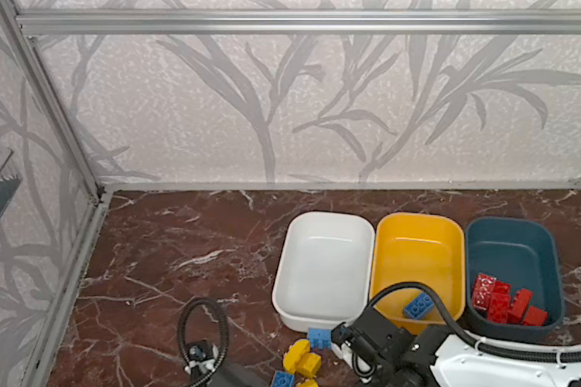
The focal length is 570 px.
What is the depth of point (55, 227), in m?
1.132
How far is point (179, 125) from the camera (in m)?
1.155
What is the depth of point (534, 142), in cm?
119.6
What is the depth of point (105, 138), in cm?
116.7
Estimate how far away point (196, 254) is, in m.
1.125
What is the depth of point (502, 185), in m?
1.254
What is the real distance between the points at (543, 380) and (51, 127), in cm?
99.9
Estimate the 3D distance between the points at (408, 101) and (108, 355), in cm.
72.4
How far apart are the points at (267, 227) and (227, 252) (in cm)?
9.9
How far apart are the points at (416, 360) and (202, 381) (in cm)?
24.2
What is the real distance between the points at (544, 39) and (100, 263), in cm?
92.6
